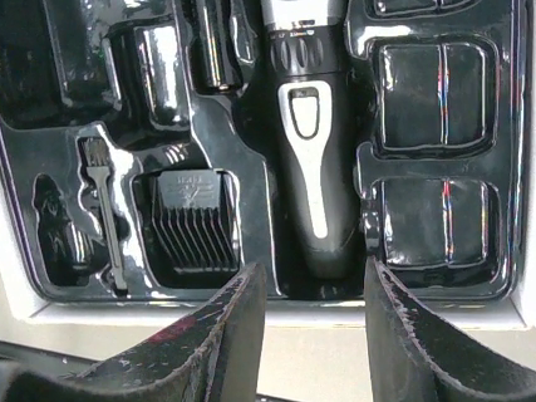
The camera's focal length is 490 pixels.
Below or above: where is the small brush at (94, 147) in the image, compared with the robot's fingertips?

above

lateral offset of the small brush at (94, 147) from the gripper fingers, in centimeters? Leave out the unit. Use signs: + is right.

-11.1

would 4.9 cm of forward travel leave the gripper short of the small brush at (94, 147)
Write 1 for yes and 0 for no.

1

